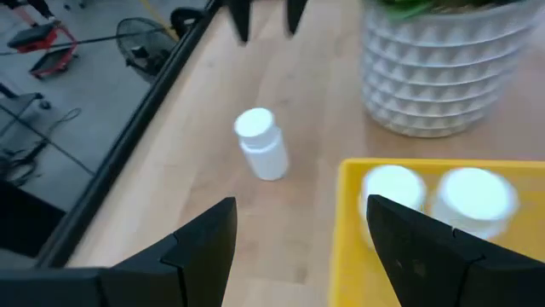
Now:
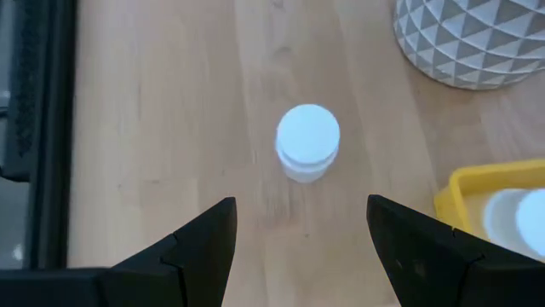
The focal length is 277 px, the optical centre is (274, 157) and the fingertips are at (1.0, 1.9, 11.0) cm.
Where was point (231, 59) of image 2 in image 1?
[249, 103]
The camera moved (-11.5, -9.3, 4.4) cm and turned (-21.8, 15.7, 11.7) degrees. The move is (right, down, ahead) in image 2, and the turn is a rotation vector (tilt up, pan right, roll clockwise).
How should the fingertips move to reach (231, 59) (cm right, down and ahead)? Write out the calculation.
Same point in image 1: (249, 103)
Lens distortion: small
With the camera's turn undone = (249, 103) rotated by (21.8, -15.7, -11.7) degrees = (130, -14)
Shift in x = 130 - 231 = -101 px
Pixels from centre = 130 - 274 = -144 px
Depth = (focal length * move right - pixels from centre * move ahead) / shift = (277 * (-11.5) - (-144) * 4.4) / (-101) = (-3185.5 - (-633.6)) / (-101) = -2551.9 / (-101) = 25.3 cm
Right of the camera = (x - centre x) * depth / focal length = (231 - 274) * 25.3 / 277 = -3.9 cm
Down from the camera = (y - centre y) * depth / focal length = (59 - 157) * 25.3 / 277 = -9.0 cm
Offset = (right, down, depth) - fingertips = (-3.9, -9.0, 25.3) - (1.0, 1.9, 11.0) = (-4.9, -10.9, 14.3) cm
Would the fingertips close on that exact spot? no
